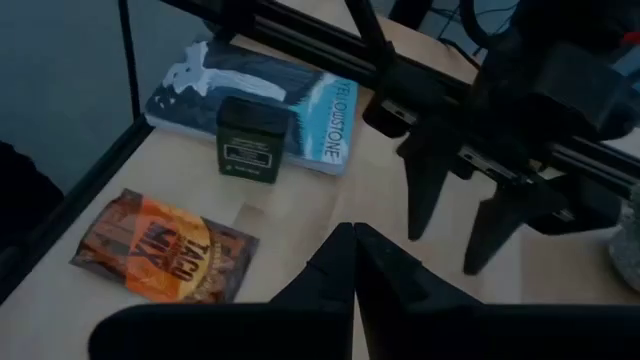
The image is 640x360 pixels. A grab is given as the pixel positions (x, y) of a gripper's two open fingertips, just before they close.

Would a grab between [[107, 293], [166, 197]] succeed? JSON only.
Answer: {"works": true}

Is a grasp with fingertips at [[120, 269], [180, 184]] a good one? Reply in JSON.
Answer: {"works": false, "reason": "finger_hits_object"}

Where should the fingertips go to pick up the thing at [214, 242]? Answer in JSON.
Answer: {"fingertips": [[125, 297], [192, 206]]}

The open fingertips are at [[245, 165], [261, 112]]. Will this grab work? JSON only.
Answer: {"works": true}

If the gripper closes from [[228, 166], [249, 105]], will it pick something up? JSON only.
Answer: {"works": true}

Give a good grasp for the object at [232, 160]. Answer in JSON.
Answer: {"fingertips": [[204, 128], [297, 138]]}

